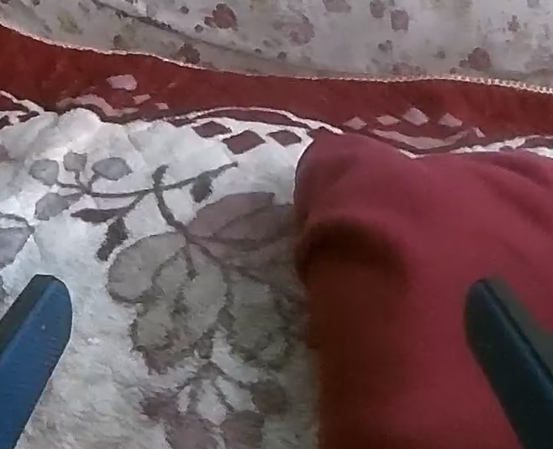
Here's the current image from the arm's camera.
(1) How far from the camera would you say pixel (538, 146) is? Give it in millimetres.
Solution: 406 millimetres
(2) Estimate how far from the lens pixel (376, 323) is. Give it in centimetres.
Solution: 19.0 centimetres
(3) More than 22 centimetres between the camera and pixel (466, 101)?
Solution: Yes
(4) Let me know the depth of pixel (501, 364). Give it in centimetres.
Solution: 9.7 centimetres
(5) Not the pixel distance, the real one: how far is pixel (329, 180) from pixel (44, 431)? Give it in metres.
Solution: 0.191 metres
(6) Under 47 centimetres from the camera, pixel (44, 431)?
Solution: Yes
